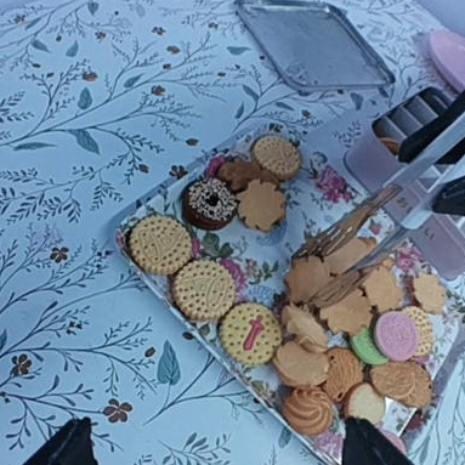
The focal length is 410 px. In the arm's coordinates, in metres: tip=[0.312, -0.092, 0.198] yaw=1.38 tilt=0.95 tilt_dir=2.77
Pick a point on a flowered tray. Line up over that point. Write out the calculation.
Flowered tray: at (319, 196)
Going straight down, the gripper lands at: (152, 435)
Offset right in the picture: about 0.147 m
Offset up in the picture: about 0.215 m
Picture right, in the arm's axes = (cos(yaw), sin(yaw)) = (cos(1.38), sin(1.38)) = (0.190, 0.982)
Picture up, in the arm's axes = (-sin(yaw), cos(yaw)) = (-0.982, 0.190)
Move = offset right * picture right + offset up * picture up = 0.147 * (0.190, 0.982) + 0.215 * (-0.982, 0.190) = (-0.183, 0.185) m
Target = tip + move = (0.312, -0.092) + (-0.183, 0.185) = (0.129, 0.093) m
Distance to move = sqrt((-0.183)^2 + 0.185^2) = 0.260 m
Lined up before the move (within 0.02 m)? 0.260 >= 0.02, so no
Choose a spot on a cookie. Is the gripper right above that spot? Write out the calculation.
Cookie: at (160, 240)
Going straight down, the gripper lands at: (152, 435)
Offset right in the picture: about -0.001 m
Offset up in the picture: about 0.144 m
Picture right, in the arm's axes = (cos(yaw), sin(yaw)) = (cos(1.38), sin(1.38)) = (0.190, 0.982)
Picture up, in the arm's axes = (-sin(yaw), cos(yaw)) = (-0.982, 0.190)
Move = offset right * picture right + offset up * picture up = -0.001 * (0.190, 0.982) + 0.144 * (-0.982, 0.190) = (-0.142, 0.026) m
Target = tip + move = (0.312, -0.092) + (-0.142, 0.026) = (0.170, -0.066) m
Distance to move = sqrt((-0.142)^2 + 0.026^2) = 0.144 m
Lined up (within 0.02 m)? 0.144 >= 0.02, so no
